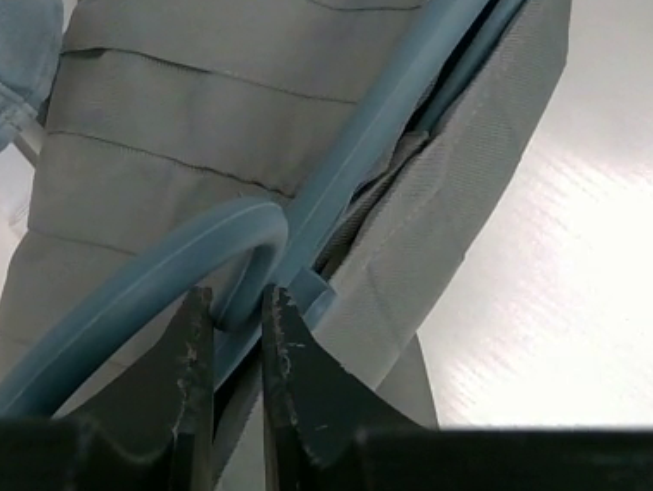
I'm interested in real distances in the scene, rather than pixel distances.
Operator: Work out how far the spot at (92,9) is from the spot at (248,9).
Robot: 8 cm
Operator: which is deeper the spot at (231,383) or the spot at (212,55)
Robot: the spot at (212,55)
Operator: Where along the depth axis is the spot at (348,23), counting from the camera?
Robot: 30 cm
Operator: Give me the difference in range between the spot at (248,9) and the spot at (397,95), the first being farther.
Robot: 16 cm
Operator: Report the depth value at the spot at (92,9).
Robot: 31 cm
Operator: Let me know the depth of the spot at (619,87).
Robot: 32 cm
